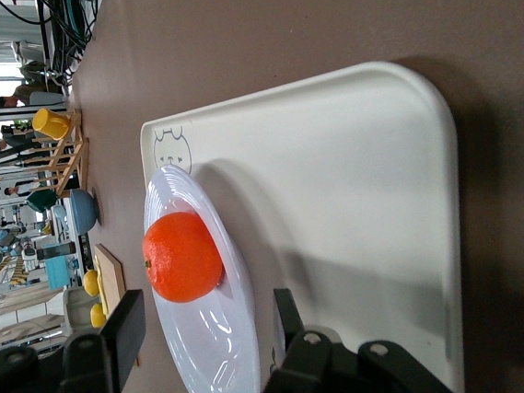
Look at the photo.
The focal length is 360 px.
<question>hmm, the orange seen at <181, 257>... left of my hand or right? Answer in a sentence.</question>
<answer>With respect to the fingers, the orange seen at <181, 257> is located on the left.</answer>
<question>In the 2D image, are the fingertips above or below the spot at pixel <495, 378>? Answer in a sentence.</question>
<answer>The fingertips appear above the spot at pixel <495, 378> in the 2D image.</answer>
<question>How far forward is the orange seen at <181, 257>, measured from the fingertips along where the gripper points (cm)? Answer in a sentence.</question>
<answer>The forward distance from the fingertips along the approach axis to the orange seen at <181, 257> is 10.1 cm.</answer>
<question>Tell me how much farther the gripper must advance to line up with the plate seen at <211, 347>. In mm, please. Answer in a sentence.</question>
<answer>The approach-axis offset between the TCP and the plate seen at <211, 347> is 167 mm.</answer>
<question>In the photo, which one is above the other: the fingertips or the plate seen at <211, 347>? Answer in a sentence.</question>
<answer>The fingertips appear above the plate seen at <211, 347> in the photo.</answer>
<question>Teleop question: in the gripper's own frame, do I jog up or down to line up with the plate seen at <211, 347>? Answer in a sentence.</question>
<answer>To aim directly at the plate seen at <211, 347>, the end effector must shift, in its own frame, down.</answer>
